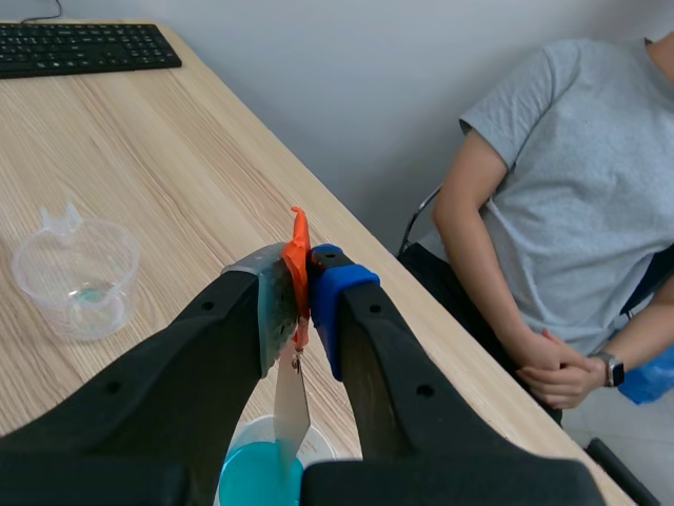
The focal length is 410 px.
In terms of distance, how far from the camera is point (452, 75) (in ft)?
2.83

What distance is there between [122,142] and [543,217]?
69.1 centimetres

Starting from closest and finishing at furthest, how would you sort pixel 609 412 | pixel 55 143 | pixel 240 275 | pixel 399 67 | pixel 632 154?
pixel 240 275 < pixel 55 143 < pixel 632 154 < pixel 399 67 < pixel 609 412

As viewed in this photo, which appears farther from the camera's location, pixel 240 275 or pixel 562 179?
pixel 562 179

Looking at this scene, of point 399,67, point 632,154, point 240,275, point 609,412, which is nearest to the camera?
point 240,275

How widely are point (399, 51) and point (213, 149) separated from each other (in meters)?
0.45

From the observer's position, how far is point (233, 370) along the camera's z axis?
9.3 centimetres

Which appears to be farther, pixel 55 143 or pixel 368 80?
pixel 368 80

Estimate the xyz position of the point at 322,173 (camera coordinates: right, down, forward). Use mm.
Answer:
(-53, -199, 1063)

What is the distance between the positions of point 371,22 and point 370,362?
2.771 ft

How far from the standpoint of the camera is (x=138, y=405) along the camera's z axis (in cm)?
6.0

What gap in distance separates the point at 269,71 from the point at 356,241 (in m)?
0.48

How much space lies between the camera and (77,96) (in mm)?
587

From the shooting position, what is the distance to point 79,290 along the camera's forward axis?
0.41 m

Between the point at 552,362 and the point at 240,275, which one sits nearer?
the point at 240,275

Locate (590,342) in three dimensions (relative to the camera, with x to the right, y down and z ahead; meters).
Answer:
(0.482, 0.178, 0.796)

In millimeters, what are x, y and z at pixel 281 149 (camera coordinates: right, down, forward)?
(-100, -164, 667)

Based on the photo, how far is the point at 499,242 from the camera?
0.77 m

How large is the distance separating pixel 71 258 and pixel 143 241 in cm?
7.9

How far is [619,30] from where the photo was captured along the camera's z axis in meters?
0.79

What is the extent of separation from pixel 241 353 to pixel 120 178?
1.688ft

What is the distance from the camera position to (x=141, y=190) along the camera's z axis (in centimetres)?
52.3

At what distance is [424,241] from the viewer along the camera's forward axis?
0.88 meters
